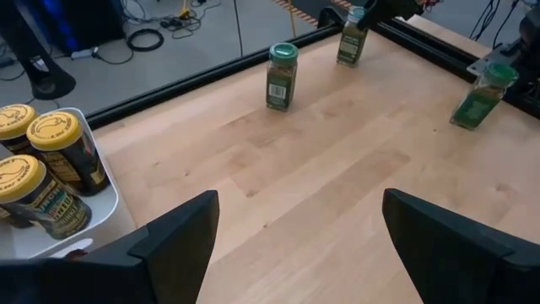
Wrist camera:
Measure the sideways offset of the white rectangular tray at x=27, y=243 from the jaws. Measure in centimeters. Left: 30.3cm.
Give the straight-line distance between the green lid at x=283, y=51 and the tool tip. Measure in centimeters. Roughly 35.9cm.
Along the viewing direction, how far away is the white rectangular tray at x=27, y=243 (centimeters)? Roughly 32.3cm.
